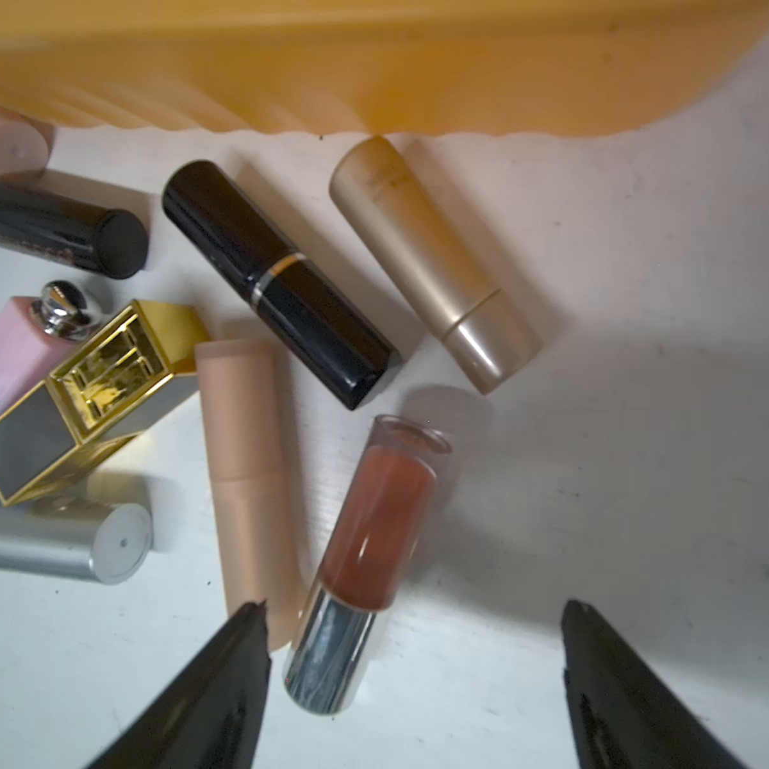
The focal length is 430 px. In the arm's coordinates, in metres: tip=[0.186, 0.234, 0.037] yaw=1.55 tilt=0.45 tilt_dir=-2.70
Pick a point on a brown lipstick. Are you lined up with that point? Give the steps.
Brown lipstick: at (379, 527)
Going straight down, the gripper lands at: (433, 558)
Error right in the picture ≈ -0.010 m
Error up in the picture ≈ 0.016 m
Picture right, in the arm's axes = (cos(yaw), sin(yaw)) = (cos(1.55), sin(1.55)) = (0.021, 1.000)
Picture up, in the arm's axes = (-sin(yaw), cos(yaw)) = (-1.000, 0.021)
Move = error right × picture right + error up × picture up = -0.010 × (0.021, 1.000) + 0.016 × (-1.000, 0.021) = (-0.016, -0.010) m
New position = tip + move = (0.186, 0.234) + (-0.016, -0.010) = (0.170, 0.224) m
Length of the move = √((-0.016)² + (-0.010)²) = 0.019 m
Lined up (within 0.02 m)? 0.019 < 0.02, so yes
